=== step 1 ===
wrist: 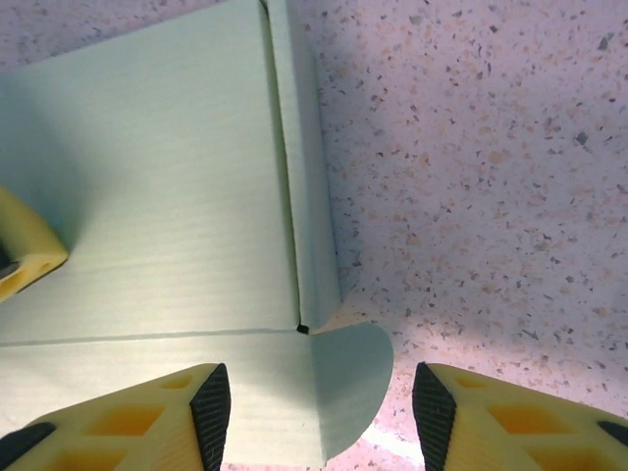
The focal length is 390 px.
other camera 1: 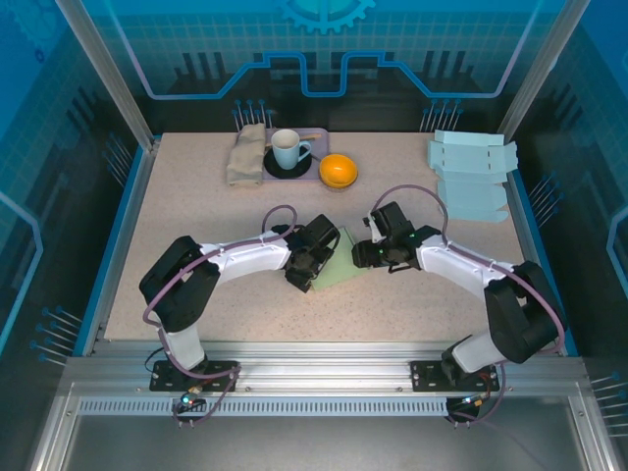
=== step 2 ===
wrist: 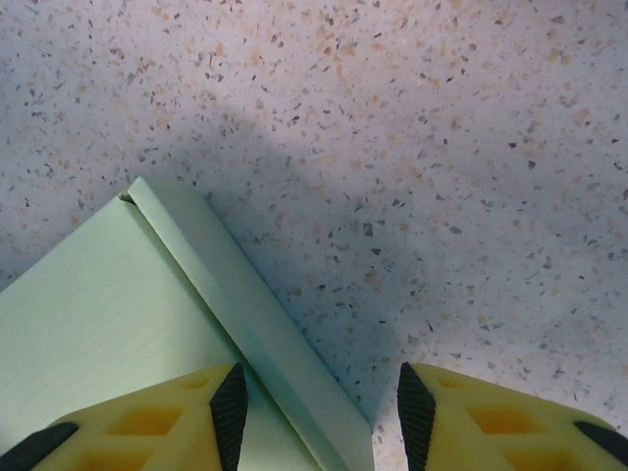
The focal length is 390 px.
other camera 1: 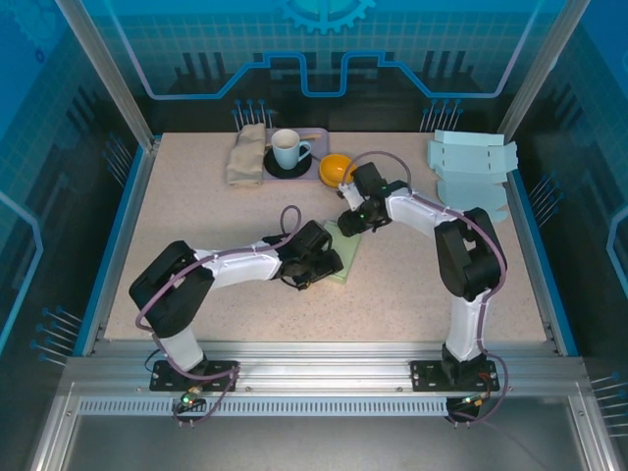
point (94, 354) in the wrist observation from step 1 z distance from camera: 12.8 cm
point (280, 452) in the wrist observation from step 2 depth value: 9.5 cm
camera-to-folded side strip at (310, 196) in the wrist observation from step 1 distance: 11.7 cm
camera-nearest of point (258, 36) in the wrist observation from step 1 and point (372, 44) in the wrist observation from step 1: point (258, 36) in the wrist observation from step 1
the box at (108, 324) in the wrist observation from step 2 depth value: 9.7 cm
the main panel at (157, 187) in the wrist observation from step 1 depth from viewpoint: 12.8 cm
